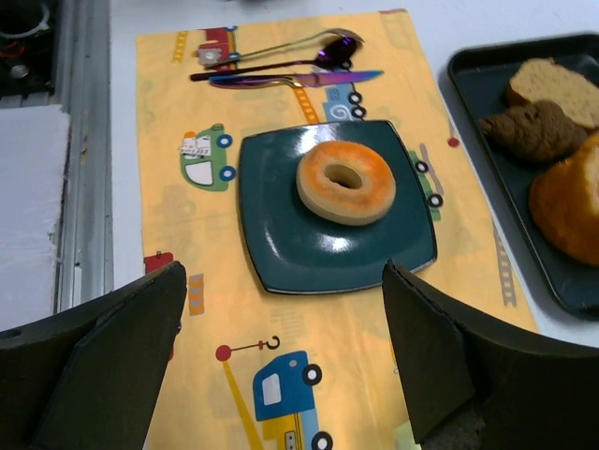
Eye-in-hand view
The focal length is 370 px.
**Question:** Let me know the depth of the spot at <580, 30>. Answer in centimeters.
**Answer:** 50.7 centimeters

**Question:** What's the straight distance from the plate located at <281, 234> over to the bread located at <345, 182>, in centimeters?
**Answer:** 8.3 centimeters

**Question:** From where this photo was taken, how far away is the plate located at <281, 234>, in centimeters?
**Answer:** 35.4 centimeters

